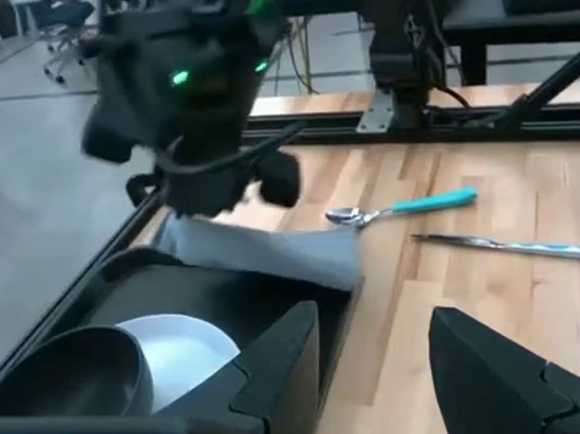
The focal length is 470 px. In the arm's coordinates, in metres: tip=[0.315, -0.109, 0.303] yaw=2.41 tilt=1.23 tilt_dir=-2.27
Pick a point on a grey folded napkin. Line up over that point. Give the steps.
Grey folded napkin: pixel (270, 251)
Spot straight below the gripper: below the picture
Offset right in the picture ≈ -0.105 m
Offset up in the picture ≈ 0.310 m
Picture right, in the arm's axes = (cos(yaw), sin(yaw)) = (cos(2.41), sin(2.41)) = (-0.744, 0.668)
Picture up, in the arm's axes = (-sin(yaw), cos(yaw)) = (-0.668, -0.744)
Move = offset right × picture right + offset up × picture up = -0.105 × (-0.744, 0.668) + 0.310 × (-0.668, -0.744) = (-0.129, -0.301) m
New position = tip + move = (0.315, -0.109) + (-0.129, -0.301) = (0.186, -0.410) m
Distance to move = √((-0.129)² + (-0.301)²) = 0.327 m
Lined up already (within 0.02 m)? 0.327 ≥ 0.02, so no
